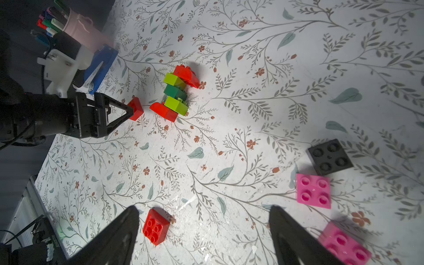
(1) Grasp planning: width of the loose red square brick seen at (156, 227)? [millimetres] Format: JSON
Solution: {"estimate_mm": 43}
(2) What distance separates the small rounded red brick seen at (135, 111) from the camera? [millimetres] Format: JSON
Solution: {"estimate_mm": 342}
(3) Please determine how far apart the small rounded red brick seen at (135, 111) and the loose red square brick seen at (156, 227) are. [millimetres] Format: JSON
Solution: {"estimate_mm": 226}
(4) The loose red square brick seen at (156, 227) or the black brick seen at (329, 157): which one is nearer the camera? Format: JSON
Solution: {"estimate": "black brick"}
